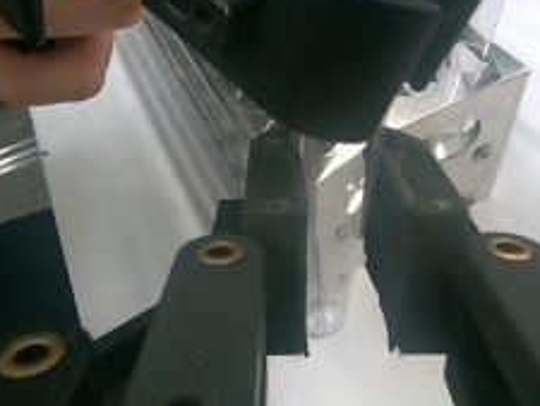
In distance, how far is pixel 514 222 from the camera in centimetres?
22.4

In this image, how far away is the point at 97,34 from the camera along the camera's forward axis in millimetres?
152

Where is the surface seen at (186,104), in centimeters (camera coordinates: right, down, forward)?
(-4.8, -5.7, 30.2)

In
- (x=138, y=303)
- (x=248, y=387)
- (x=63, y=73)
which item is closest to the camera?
(x=248, y=387)

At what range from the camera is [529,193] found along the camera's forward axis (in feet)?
0.762

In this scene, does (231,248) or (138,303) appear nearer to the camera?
(231,248)

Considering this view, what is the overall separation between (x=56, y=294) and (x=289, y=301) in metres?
0.230

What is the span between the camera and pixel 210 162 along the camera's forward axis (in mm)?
273

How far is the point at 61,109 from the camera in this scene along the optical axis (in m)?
0.315

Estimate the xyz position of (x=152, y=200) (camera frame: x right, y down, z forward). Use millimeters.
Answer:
(-58, -1, 262)

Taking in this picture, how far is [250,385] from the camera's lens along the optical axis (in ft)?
0.168

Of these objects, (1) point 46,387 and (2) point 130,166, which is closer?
(1) point 46,387

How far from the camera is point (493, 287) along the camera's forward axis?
6.4 cm

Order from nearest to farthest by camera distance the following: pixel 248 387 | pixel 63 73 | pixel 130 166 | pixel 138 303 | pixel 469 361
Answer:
pixel 248 387
pixel 469 361
pixel 63 73
pixel 138 303
pixel 130 166

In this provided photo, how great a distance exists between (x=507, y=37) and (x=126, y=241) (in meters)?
0.244

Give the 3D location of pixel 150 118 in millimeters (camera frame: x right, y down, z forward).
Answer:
(-68, -48, 298)

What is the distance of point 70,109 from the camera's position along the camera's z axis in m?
0.314

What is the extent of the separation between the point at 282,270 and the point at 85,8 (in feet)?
0.302

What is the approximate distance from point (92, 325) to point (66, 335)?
17.5cm

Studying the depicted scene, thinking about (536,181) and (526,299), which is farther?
(536,181)

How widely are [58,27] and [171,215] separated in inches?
5.23

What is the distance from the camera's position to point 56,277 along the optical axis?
28.6cm

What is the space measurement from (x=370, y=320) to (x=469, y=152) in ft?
0.250
